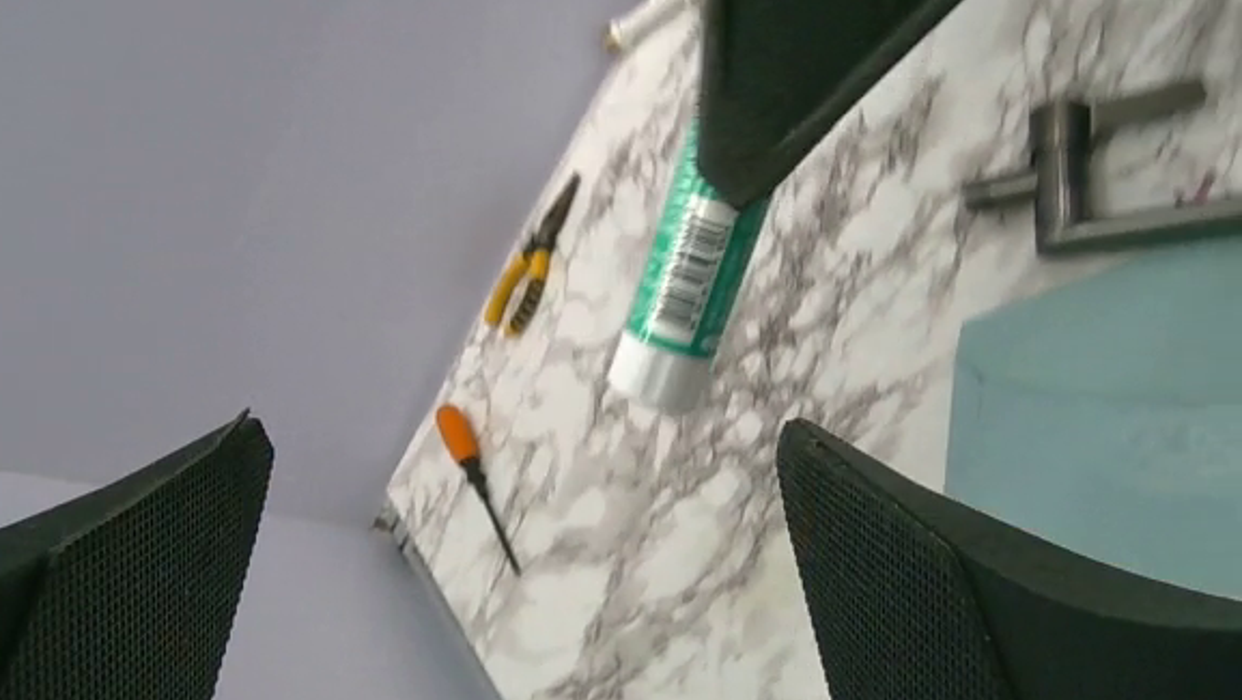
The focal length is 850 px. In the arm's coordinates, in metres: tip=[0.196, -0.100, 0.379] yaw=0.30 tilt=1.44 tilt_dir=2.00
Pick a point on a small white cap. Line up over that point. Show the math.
Small white cap: at (666, 380)
Spot straight below the gripper: (1142, 650)
Offset right in the picture ≈ 0.012 m, after correcting for the viewing angle (in raw pixels, the point is left of the landing spot)
Offset up in the picture ≈ 0.016 m
Picture right, in the arm's axes = (cos(yaw), sin(yaw)) = (cos(0.30), sin(0.30)) = (0.955, 0.296)
Picture up, in the arm's axes = (-sin(yaw), cos(yaw)) = (-0.296, 0.955)
Move = offset right × picture right + offset up × picture up = 0.012 × (0.955, 0.296) + 0.016 × (-0.296, 0.955) = (0.007, 0.019) m
New position = tip + move = (0.196, -0.100) + (0.007, 0.019) = (0.203, -0.081) m
Length of the move = √(0.007² + 0.019²) = 0.02025 m
Lined up before moving (within 0.02 m)? 0.02025 ≥ 0.02, so no
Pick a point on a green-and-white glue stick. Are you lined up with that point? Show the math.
Green-and-white glue stick: at (704, 240)
Spot straight below the gripper: (1142, 650)
Offset right in the picture ≈ 0.031 m, after correcting for the viewing angle (in raw pixels, the point is left of the landing spot)
Offset up in the picture ≈ 0.035 m
Picture right, in the arm's axes = (cos(yaw), sin(yaw)) = (cos(0.30), sin(0.30)) = (0.955, 0.296)
Picture up, in the arm's axes = (-sin(yaw), cos(yaw)) = (-0.296, 0.955)
Move = offset right × picture right + offset up × picture up = 0.031 × (0.955, 0.296) + 0.035 × (-0.296, 0.955) = (0.019, 0.043) m
New position = tip + move = (0.196, -0.100) + (0.019, 0.043) = (0.215, -0.057) m
Length of the move = √(0.019² + 0.043²) = 0.047 m
Lined up (within 0.02 m)? 0.047 ≥ 0.02, so no
